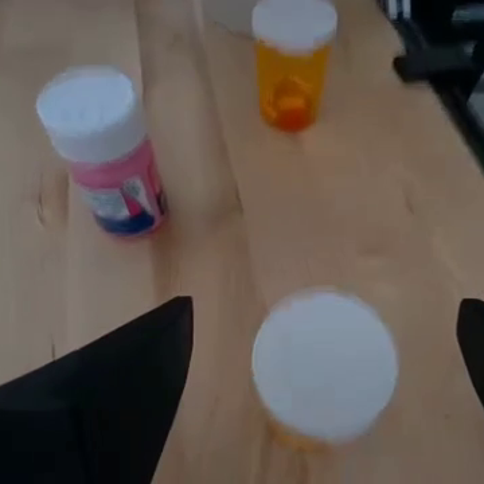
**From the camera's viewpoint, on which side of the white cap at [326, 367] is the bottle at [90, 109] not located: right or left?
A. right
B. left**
A.

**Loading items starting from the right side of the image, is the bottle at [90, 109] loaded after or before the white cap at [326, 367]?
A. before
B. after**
B.

